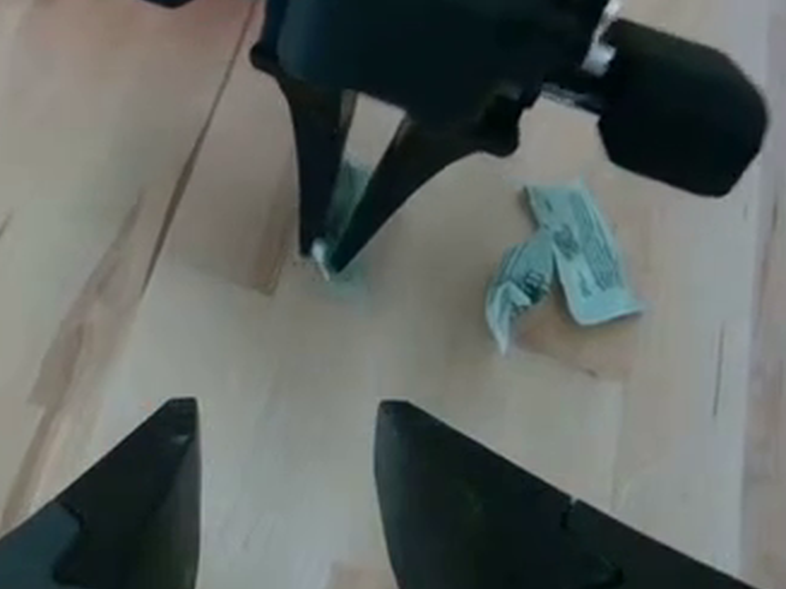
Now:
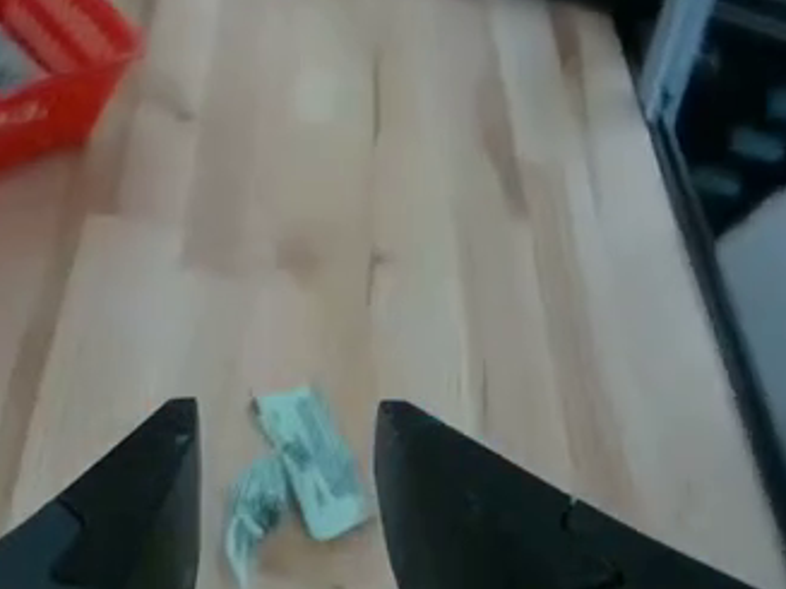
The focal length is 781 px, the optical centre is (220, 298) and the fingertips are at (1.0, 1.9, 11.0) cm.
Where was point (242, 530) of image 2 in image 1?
[506, 299]
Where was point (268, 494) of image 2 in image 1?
[534, 272]
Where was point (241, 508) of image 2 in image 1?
[507, 281]
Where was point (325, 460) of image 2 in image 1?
[594, 253]
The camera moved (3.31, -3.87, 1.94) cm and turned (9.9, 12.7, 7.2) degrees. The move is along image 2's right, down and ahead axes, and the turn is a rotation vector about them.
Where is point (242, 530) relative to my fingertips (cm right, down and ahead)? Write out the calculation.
Same point in image 1: (506, 299)
Lens distortion: small
Without the rotation = (506, 299) rotated by (-9.9, -12.7, -7.2) degrees = (330, 408)
Shift in y = 408 − 530 = -122 px
Pixels from centre = 408 − 298 = 110 px
Depth = (focal length × move down − pixels from centre × move ahead) / shift = (781 × (-3.87) − 110 × 1.94) / (-122) = (-3022.47 − 213.4) / (-122) = -3235.87 / (-122) = 26.5 cm
Right of the camera = (x − centre x) × depth / focal length = (242 − 220) × 26.5 / 781 = 0.7 cm
Down from the camera = (y − centre y) × depth / focal length = (530 − 298) × 26.5 / 781 = 7.9 cm
From the fingertips = (right, down, depth) − fingertips = (0.7, 7.9, 26.5) − (1.0, 1.9, 11.0) = (-0.3, 6.0, 15.5) cm
If I closed now, would that point be between the fingertips? no
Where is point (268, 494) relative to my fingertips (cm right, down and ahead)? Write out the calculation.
Same point in image 1: (534, 272)
Lens distortion: small
Without the rotation = (534, 272) rotated by (-9.9, -12.7, -7.2) degrees = (351, 379)
Shift in y = 379 − 494 = -115 px
Pixels from centre = 379 − 298 = 81 px
Depth = (focal length × move down − pixels from centre × move ahead) / shift = (781 × (-3.87) − 81 × 1.94) / (-115) = (-3022.47 − 157.14) / (-115) = -3179.61 / (-115) = 27.6 cm
Right of the camera = (x − centre x) × depth / focal length = (268 − 220) × 27.6 / 781 = 1.7 cm
Down from the camera = (y − centre y) × depth / focal length = (494 − 298) × 27.6 / 781 = 6.9 cm
From the fingertips = (right, down, depth) − fingertips = (1.7, 6.9, 27.6) − (1.0, 1.9, 11.0) = (0.7, 5.0, 16.6) cm
If I closed now, would that point be between the fingertips? no
